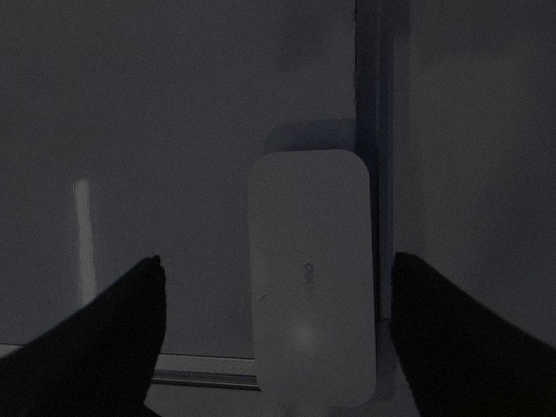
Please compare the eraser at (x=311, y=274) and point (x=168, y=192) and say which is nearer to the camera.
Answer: The eraser at (x=311, y=274), by the look of it.
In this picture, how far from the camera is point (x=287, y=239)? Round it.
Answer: The camera is 22 cm from point (x=287, y=239).
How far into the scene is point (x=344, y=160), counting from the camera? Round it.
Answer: Maybe 21 cm.
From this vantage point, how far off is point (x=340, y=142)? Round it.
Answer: 23 cm from the camera.
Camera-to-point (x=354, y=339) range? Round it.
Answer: About 21 cm.
